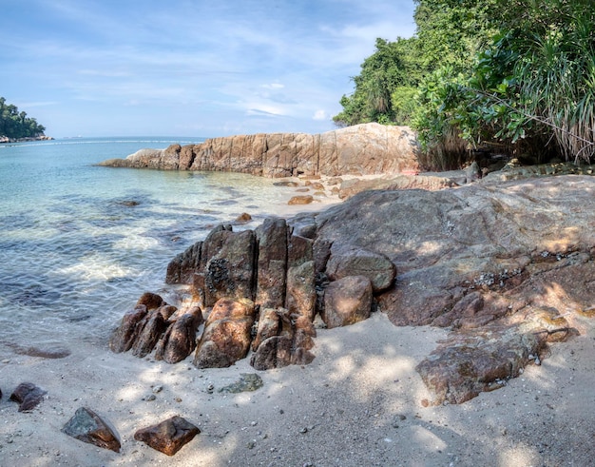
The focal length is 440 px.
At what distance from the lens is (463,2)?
960cm

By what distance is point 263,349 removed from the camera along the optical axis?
191 inches

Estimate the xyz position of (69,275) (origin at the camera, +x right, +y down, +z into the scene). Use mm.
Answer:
(-4641, 853, 8945)

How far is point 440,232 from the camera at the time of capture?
636 cm

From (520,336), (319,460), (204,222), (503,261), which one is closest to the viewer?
(319,460)

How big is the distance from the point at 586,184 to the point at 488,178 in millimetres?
4562

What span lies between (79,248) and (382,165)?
59.7ft

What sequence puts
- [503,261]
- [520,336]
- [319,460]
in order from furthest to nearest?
[503,261], [520,336], [319,460]

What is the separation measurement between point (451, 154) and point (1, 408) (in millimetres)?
18770

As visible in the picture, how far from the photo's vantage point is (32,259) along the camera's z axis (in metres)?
10.1

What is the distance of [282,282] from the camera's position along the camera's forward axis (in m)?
6.05

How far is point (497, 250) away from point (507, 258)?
15cm

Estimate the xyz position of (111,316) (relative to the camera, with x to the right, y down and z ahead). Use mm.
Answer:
(-2961, 1318, 6992)

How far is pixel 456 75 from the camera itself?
1234cm

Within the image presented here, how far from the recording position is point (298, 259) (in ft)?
20.7

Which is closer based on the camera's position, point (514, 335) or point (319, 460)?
point (319, 460)

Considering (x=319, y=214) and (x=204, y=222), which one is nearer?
(x=319, y=214)

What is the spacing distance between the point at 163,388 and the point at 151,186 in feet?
66.5

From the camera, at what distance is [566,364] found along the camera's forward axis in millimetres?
4141

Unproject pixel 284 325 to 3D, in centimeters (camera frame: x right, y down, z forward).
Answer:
(-15, 109, 519)

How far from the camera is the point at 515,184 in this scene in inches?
274

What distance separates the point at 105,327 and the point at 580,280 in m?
6.41

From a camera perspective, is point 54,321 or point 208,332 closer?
point 208,332
